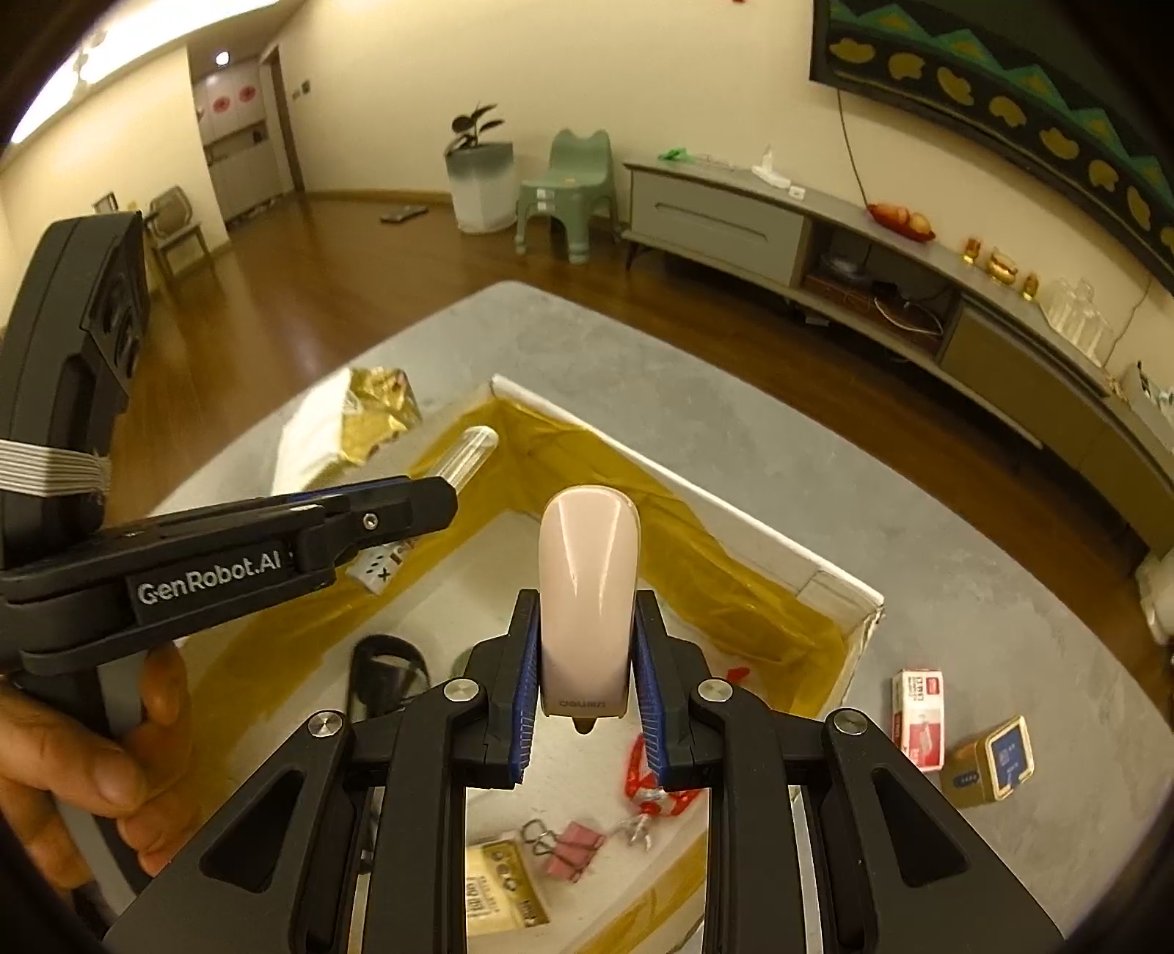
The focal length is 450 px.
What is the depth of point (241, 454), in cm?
37.5
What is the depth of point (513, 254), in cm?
170.7
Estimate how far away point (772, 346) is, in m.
1.241
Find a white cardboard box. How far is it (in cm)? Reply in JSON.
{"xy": [830, 580], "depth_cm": 15.7}
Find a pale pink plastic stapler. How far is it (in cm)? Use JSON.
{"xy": [588, 588], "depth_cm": 10.0}
